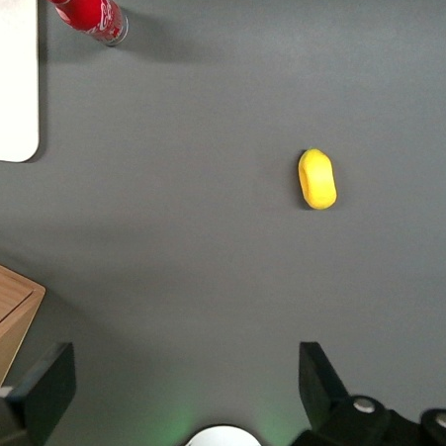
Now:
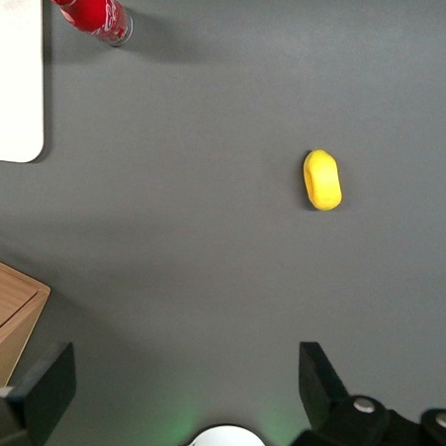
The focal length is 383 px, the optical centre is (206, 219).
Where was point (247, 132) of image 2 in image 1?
[242, 131]
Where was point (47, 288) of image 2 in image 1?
[43, 288]
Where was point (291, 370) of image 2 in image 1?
[287, 369]
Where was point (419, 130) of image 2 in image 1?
[413, 129]
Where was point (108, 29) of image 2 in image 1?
[103, 28]
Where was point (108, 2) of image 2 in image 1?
[103, 1]
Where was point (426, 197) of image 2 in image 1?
[421, 196]
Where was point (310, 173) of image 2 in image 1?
[304, 172]
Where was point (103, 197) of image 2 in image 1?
[98, 196]
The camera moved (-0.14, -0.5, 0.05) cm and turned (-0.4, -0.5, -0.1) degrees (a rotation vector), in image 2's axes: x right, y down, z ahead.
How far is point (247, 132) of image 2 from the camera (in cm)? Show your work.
Match in image 1: (242, 131)
Lens distortion: small
Corrected for the turn = (242, 131) rotated by (0.4, 0.5, 0.1) degrees = (246, 128)
Shift in y = 128 − 132 = -4 px, too small to triangulate
Estimated depth ≈ 53.2 cm
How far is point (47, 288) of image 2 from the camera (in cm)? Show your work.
Match in image 1: (43, 288)
Lens distortion: small
Corrected for the turn = (43, 288) rotated by (0.4, 0.5, 0.1) degrees = (47, 285)
Shift in y = 285 − 288 = -3 px, too small to triangulate
Estimated depth ≈ 59.6 cm
